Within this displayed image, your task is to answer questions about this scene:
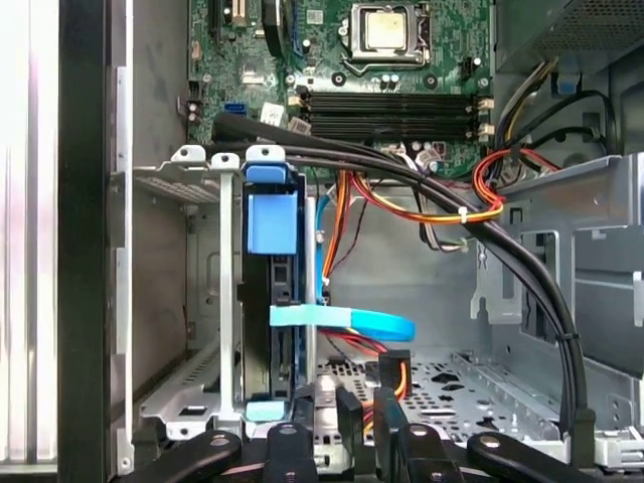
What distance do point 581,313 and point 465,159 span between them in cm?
15.2

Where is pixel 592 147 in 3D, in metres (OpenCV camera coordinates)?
(0.230, -0.085, 0.336)

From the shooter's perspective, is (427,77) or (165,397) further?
(427,77)

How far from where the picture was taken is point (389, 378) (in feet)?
0.627

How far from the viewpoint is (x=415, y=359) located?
1.094ft

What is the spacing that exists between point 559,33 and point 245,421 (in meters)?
0.316

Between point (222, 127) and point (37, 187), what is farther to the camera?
point (37, 187)

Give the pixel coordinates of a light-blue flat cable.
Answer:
[352,320]

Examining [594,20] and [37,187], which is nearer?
[594,20]

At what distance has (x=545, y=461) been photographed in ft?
0.315

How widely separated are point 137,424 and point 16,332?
23.8 cm

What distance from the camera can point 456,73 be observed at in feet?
1.065

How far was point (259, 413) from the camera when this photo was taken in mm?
172

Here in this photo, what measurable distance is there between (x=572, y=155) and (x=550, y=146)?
0.066 ft

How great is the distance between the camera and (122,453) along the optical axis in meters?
0.164

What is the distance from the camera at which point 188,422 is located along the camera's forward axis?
0.578ft

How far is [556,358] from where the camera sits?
0.243 m

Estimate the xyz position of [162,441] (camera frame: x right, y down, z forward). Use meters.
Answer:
(-0.069, 0.084, 0.169)
